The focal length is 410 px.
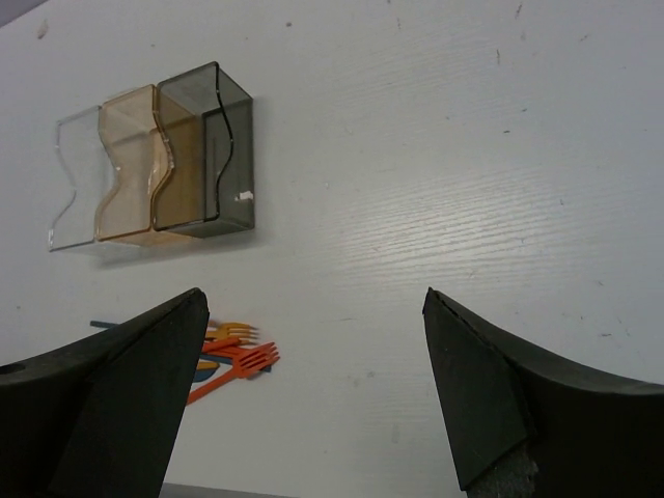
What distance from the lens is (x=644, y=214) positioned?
0.935 feet

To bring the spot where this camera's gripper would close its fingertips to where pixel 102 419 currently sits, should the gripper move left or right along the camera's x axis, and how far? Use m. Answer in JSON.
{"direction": "left", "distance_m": 0.040}

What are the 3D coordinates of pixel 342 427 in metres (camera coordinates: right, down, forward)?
(0.009, 0.151, 0.355)

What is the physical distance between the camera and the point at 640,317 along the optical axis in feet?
0.913

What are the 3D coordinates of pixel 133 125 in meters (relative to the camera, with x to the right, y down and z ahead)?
(-0.237, -0.155, 0.480)

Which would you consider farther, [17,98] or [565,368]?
[17,98]

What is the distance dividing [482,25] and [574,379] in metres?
0.370

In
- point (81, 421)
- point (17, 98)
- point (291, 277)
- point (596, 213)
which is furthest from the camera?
point (17, 98)

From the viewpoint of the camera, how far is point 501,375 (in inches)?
3.28

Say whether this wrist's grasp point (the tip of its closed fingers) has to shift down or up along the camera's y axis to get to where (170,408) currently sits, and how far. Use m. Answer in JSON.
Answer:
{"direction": "down", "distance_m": 0.027}

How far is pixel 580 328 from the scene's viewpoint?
29.2cm

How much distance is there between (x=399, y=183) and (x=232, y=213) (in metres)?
0.157

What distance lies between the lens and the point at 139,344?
0.317ft

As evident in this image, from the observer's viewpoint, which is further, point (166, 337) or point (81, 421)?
point (166, 337)

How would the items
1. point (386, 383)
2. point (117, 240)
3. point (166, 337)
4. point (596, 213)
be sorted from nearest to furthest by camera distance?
point (166, 337)
point (596, 213)
point (386, 383)
point (117, 240)

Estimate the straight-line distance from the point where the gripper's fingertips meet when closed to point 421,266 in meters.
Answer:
0.213

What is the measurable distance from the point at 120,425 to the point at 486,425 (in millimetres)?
81

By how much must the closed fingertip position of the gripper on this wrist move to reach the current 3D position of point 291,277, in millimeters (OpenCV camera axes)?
(-34, 5, 246)

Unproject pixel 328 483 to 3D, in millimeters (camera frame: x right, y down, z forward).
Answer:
(-4, 200, 353)

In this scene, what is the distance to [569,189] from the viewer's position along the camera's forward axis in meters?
0.307

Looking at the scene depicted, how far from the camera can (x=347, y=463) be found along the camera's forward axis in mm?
349

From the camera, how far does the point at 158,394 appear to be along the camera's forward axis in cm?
10.7

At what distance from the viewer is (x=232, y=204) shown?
38.6cm

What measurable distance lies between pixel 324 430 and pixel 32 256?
0.492 meters

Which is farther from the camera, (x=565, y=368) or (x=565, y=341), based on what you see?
(x=565, y=341)

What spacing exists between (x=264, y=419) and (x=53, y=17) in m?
0.690

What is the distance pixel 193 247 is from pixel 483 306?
308 mm
